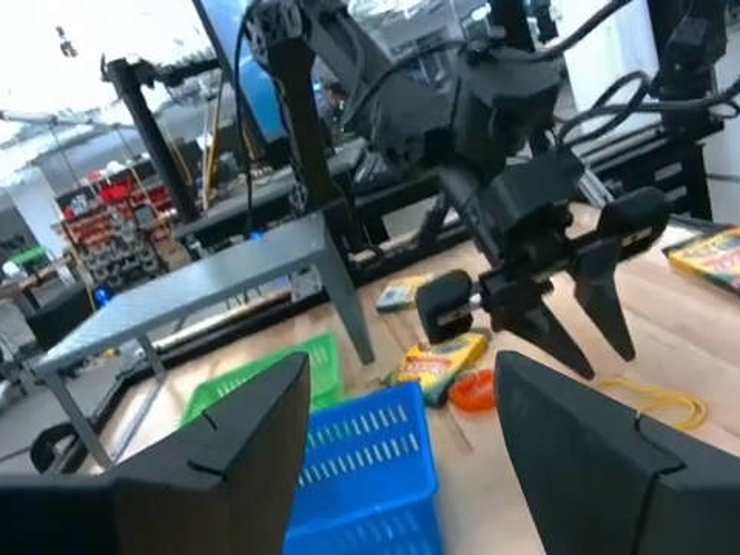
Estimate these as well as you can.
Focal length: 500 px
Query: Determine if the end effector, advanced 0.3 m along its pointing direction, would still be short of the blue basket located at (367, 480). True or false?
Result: False
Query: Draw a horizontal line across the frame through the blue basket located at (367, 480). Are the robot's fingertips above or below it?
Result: Above
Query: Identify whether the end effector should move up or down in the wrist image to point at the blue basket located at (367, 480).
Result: Down
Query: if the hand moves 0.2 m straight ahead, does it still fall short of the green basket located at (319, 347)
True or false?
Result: True
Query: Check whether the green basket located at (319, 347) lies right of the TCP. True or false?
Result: False
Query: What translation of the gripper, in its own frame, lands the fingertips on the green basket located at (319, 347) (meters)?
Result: Left 0.052 m, then down 0.175 m, then forward 0.348 m
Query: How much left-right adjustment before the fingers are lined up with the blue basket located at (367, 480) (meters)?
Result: Left 0.006 m
